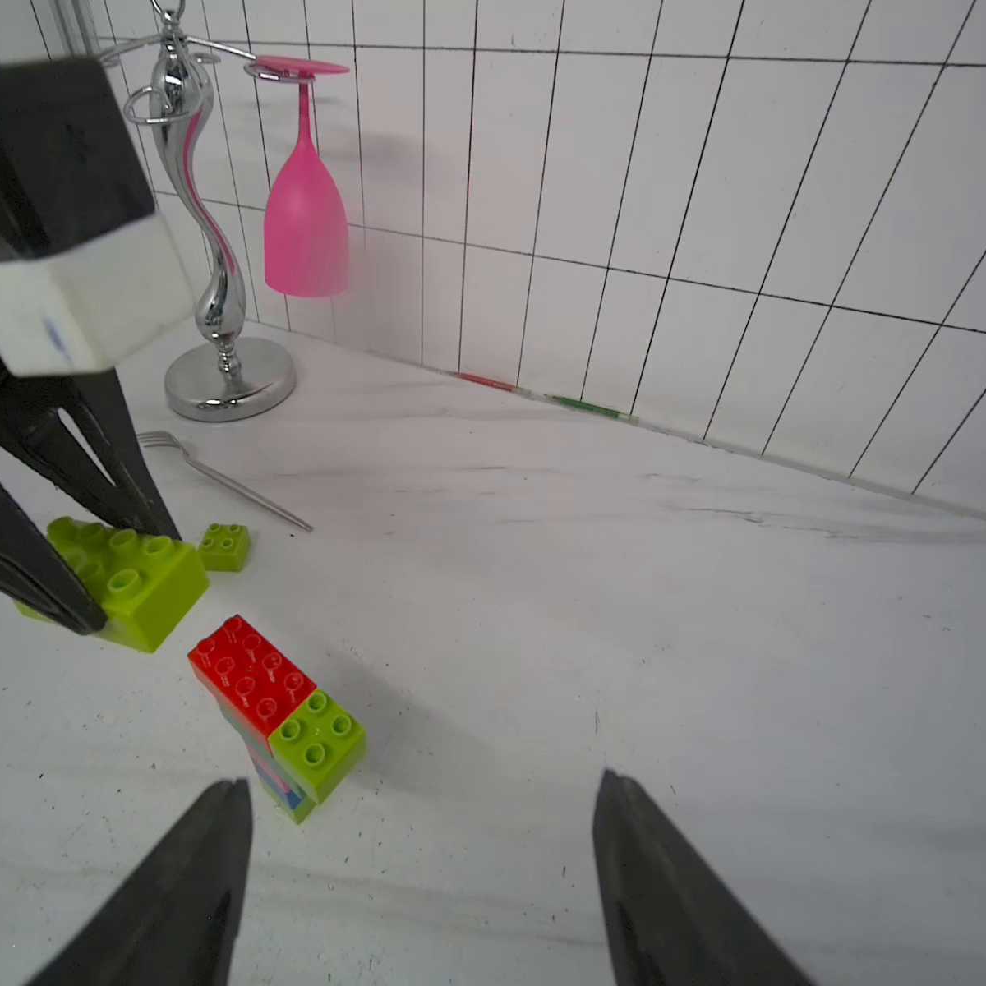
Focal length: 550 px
If someone viewed this photo upside down, would the square lime-green brick at 319,741 look higher than the lime brick at 225,542 to them?

Yes

Want the square lime-green brick at 319,741 farther from the image centre? Push it from which side, left or right?

Right

